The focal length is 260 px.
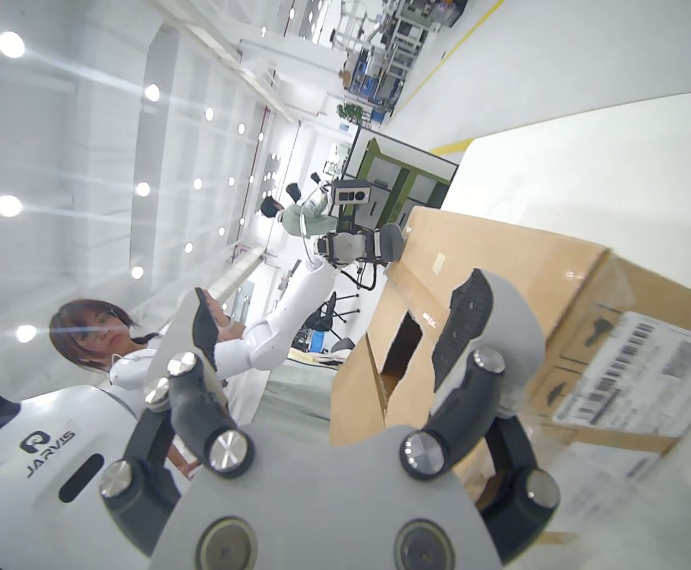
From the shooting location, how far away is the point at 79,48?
9.098 ft

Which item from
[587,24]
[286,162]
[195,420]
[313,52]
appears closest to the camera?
[195,420]

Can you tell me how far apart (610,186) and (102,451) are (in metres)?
0.743

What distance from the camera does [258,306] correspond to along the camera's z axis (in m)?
6.182

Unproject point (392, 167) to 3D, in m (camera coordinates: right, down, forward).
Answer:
(0.360, -0.718, 1.674)

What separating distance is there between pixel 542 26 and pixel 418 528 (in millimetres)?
2263

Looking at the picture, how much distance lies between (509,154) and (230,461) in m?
0.622

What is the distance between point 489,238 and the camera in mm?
198

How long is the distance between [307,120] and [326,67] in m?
1.270

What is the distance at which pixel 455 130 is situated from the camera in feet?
6.743

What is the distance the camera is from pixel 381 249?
1.364 feet

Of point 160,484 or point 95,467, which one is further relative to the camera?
point 95,467

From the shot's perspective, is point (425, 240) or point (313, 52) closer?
point (425, 240)

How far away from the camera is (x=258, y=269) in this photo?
20.423 feet

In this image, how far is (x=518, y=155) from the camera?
1.477 feet

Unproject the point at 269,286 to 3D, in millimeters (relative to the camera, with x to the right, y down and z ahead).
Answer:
(-1617, 239, 6175)

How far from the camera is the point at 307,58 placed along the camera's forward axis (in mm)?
4906

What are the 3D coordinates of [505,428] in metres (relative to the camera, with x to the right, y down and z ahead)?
(0.050, 0.045, 0.073)

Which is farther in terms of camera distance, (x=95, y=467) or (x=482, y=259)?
(x=95, y=467)

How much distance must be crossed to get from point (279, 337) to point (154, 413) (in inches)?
22.06

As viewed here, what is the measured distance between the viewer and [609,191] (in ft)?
0.847

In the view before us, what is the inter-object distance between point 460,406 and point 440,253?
23.1 centimetres

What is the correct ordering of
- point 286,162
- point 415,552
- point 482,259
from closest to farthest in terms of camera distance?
point 415,552 → point 482,259 → point 286,162
